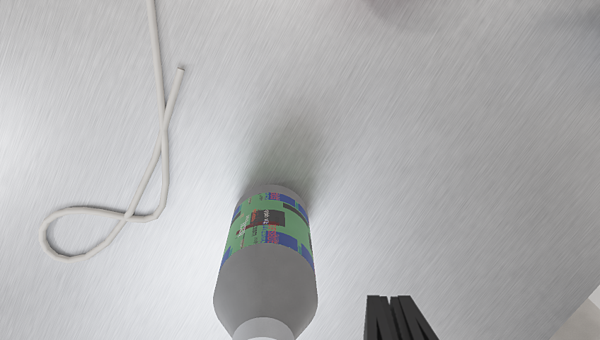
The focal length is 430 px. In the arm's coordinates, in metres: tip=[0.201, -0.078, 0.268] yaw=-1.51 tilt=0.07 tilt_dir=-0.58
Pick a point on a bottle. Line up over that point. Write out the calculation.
Bottle: pixel (267, 268)
Spot straight below the gripper: (318, 113)
Offset right in the picture ≈ -0.033 m
Offset up in the picture ≈ -0.057 m
Picture right, in the arm's axes = (cos(yaw), sin(yaw)) = (cos(-1.51), sin(-1.51)) = (0.061, -0.998)
Picture up, in the arm's axes = (-sin(yaw), cos(yaw)) = (0.998, 0.061)
Move = offset right × picture right + offset up × picture up = -0.033 × (0.061, -0.998) + (-0.057) × (0.998, 0.061) = (-0.059, 0.029) m
New position = tip + move = (0.201, -0.078) + (-0.059, 0.029) = (0.142, -0.049) m
Distance to move = √((-0.059)² + 0.029²) = 0.066 m
Lined up already (within 0.02 m)? 0.066 ≥ 0.02, so no
